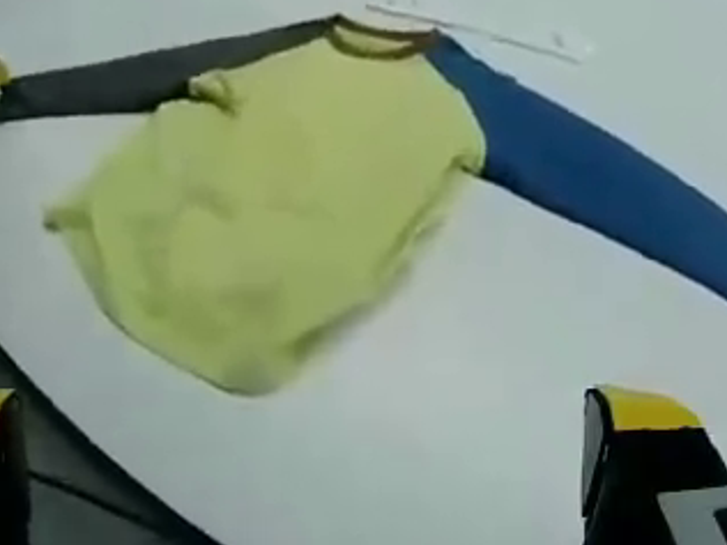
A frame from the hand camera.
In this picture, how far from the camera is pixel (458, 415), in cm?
28.5cm

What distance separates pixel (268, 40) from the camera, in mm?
529mm

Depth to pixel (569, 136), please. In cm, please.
41.4cm

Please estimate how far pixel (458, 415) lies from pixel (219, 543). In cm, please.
15.8cm

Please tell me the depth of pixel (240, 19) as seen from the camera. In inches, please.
22.5in

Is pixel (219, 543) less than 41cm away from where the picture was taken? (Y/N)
Y

